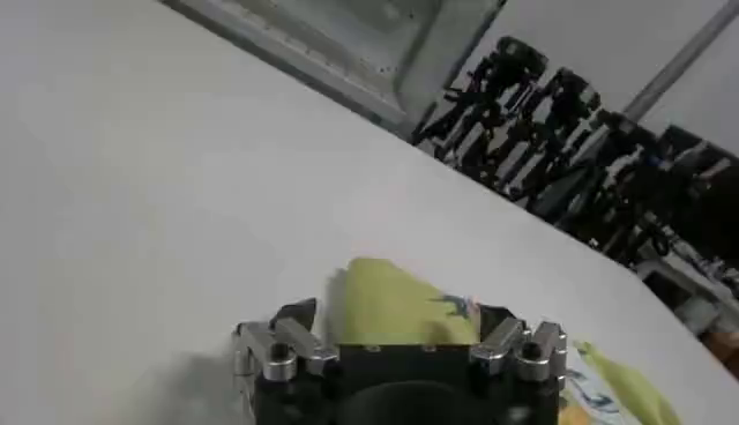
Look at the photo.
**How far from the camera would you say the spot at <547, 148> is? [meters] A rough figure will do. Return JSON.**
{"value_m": 1.35}

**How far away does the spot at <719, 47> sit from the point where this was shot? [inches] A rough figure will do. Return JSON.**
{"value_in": 63}

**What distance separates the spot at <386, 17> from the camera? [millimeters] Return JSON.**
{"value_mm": 1250}

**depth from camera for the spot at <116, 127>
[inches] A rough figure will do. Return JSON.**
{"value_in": 10}

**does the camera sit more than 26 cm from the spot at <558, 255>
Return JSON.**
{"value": true}

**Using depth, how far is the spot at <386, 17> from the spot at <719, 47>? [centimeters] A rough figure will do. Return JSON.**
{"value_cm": 146}

